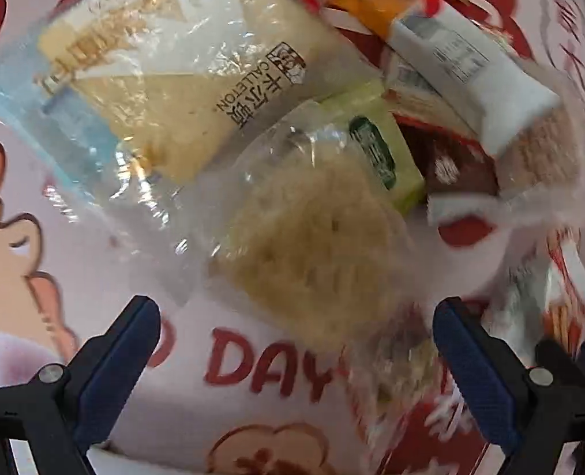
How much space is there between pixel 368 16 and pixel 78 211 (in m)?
0.180

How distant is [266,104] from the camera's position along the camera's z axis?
117mm

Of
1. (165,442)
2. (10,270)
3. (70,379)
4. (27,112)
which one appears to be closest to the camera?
(70,379)

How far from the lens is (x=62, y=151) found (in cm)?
11.1

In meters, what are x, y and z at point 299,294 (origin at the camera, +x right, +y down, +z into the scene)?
(0.002, 0.019, 0.119)

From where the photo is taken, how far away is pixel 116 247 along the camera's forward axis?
15.3cm

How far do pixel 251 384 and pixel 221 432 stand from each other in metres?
0.034

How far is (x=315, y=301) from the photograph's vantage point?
12.3 cm

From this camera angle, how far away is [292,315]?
122mm

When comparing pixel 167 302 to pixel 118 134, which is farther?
pixel 167 302

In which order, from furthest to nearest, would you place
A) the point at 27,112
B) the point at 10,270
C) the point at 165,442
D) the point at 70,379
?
1. the point at 165,442
2. the point at 10,270
3. the point at 27,112
4. the point at 70,379

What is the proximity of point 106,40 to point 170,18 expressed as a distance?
26 mm

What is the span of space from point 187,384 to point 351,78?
16.7 centimetres

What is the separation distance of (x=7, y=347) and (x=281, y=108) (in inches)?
7.40

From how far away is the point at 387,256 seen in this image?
0.131 m

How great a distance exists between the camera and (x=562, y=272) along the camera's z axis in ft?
0.482

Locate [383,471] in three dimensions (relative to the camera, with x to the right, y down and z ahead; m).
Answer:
(0.058, 0.153, 0.188)

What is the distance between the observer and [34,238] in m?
0.143

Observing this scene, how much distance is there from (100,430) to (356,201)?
0.337 ft

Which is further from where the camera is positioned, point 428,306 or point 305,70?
point 428,306

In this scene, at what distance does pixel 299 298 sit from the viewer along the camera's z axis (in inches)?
4.73

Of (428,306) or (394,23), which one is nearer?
(394,23)

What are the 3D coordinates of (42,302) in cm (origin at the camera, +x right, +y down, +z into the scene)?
(-12.6, 3.6, 14.5)
